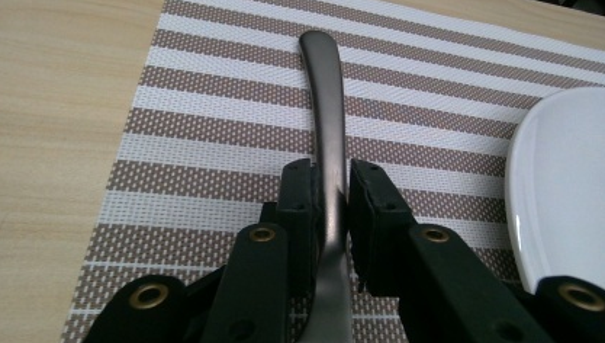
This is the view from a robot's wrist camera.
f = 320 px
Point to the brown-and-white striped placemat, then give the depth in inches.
(215, 143), 4.7 inches
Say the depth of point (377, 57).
~6.4 inches
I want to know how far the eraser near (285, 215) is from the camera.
I can't find the eraser in this picture.
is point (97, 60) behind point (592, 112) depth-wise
no
